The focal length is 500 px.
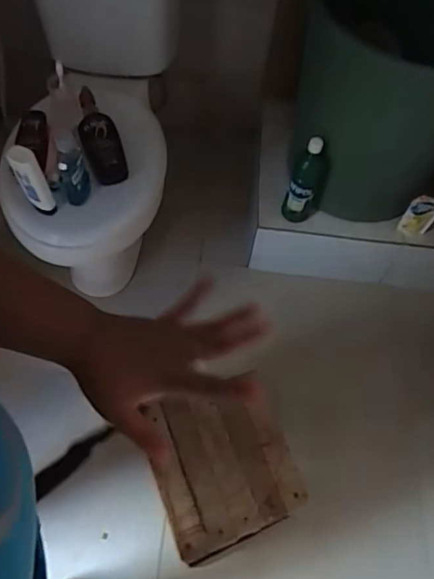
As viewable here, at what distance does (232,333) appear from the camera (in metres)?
0.405

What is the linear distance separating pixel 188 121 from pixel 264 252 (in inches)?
19.25

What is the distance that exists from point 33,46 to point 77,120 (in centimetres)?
37.9

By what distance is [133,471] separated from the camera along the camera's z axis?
3.721ft

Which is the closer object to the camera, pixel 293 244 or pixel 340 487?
pixel 340 487

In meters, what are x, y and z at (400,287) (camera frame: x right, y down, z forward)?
(0.533, -0.006, 1.448)

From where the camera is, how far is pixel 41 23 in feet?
4.171

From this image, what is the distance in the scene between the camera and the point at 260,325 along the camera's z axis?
40.7cm

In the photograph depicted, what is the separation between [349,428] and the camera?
123.2cm

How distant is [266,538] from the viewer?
3.868ft

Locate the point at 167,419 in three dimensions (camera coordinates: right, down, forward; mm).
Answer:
(-104, 272, 1058)

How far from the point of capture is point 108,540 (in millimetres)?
1109

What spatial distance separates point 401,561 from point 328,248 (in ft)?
2.530

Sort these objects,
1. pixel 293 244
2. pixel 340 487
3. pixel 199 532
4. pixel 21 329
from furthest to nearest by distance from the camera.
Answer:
1. pixel 293 244
2. pixel 340 487
3. pixel 199 532
4. pixel 21 329

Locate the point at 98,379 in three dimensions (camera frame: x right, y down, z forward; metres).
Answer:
(-0.095, 0.072, 0.403)

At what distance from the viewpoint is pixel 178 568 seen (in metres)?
1.114

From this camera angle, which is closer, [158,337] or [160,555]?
[158,337]

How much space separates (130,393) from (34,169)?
0.627m

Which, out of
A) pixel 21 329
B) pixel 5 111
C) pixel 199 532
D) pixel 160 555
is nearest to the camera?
pixel 21 329

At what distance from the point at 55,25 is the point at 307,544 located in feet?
4.593

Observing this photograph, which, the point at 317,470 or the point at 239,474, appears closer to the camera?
the point at 239,474

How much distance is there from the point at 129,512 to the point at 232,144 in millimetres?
1133

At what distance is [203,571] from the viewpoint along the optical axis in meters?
1.128
